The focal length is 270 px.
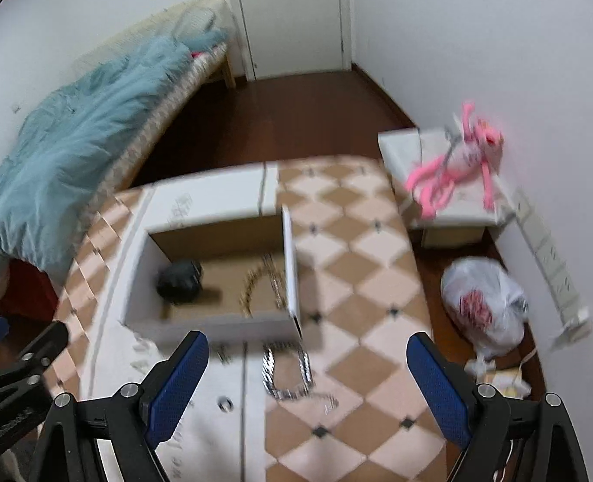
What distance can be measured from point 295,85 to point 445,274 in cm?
183.4

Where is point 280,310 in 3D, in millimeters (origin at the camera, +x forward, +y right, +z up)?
(284, -17, -75)

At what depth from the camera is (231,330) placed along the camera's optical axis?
23.0cm

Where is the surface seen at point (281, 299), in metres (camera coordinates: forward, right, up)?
(0.291, -0.017, -0.065)

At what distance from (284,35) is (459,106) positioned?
5.721 feet

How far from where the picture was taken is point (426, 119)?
1.046m

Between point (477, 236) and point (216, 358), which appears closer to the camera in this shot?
point (216, 358)

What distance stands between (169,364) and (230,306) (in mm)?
218

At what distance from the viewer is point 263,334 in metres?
0.248

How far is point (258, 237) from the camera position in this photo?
0.313m

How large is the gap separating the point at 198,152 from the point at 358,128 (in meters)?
0.893

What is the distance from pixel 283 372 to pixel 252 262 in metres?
0.140

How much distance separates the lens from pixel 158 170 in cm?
134.0

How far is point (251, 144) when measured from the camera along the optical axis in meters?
1.351

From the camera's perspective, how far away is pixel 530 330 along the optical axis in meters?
0.517

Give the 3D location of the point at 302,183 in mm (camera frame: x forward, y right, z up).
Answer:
(410, 9, 89)

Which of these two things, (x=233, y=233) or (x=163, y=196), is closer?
(x=233, y=233)

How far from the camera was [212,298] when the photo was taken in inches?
11.94

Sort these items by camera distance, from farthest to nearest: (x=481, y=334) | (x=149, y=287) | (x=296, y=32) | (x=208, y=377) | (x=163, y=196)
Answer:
(x=296, y=32), (x=481, y=334), (x=163, y=196), (x=149, y=287), (x=208, y=377)

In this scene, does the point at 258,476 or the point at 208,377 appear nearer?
the point at 258,476

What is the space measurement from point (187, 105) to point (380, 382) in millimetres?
2357

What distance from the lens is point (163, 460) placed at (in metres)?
0.185

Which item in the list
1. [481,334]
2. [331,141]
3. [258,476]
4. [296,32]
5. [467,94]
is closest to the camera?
[258,476]
